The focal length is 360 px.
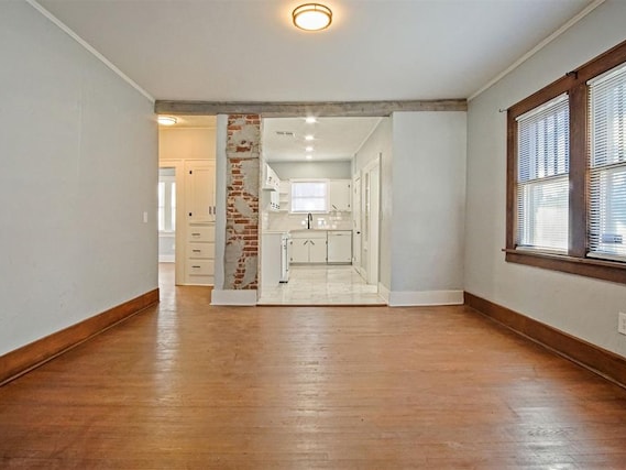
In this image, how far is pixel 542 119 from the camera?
320cm

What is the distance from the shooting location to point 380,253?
5390 mm

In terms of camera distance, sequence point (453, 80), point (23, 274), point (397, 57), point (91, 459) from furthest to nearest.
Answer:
point (453, 80) > point (397, 57) > point (23, 274) > point (91, 459)

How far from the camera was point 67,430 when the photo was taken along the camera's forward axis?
178 centimetres

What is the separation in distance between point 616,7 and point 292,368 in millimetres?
3307

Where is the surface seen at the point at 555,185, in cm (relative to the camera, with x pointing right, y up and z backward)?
(208, 43, -307)

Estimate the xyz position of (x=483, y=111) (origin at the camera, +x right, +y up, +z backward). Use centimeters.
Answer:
(201, 145, -421)

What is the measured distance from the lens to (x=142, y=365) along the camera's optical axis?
2631 mm

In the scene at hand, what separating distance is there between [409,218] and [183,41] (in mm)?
3196

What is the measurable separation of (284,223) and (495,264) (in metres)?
6.06

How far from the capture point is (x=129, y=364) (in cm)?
266

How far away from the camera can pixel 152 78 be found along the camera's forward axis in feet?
12.9

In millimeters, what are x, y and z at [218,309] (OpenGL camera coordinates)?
(-1168, -925, -4423)

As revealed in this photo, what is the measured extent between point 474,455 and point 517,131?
10.3 ft

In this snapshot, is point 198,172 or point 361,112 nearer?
point 361,112

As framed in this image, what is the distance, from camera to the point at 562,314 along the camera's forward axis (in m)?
2.89

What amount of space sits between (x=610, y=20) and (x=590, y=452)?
270cm

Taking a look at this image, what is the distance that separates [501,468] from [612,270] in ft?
5.56

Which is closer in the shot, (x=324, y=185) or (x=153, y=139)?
(x=153, y=139)

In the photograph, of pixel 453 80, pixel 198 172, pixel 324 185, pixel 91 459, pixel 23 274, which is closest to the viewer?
pixel 91 459

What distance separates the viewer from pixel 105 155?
356cm

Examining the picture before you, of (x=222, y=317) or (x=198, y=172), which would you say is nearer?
(x=222, y=317)

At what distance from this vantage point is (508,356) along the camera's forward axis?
2.84 metres
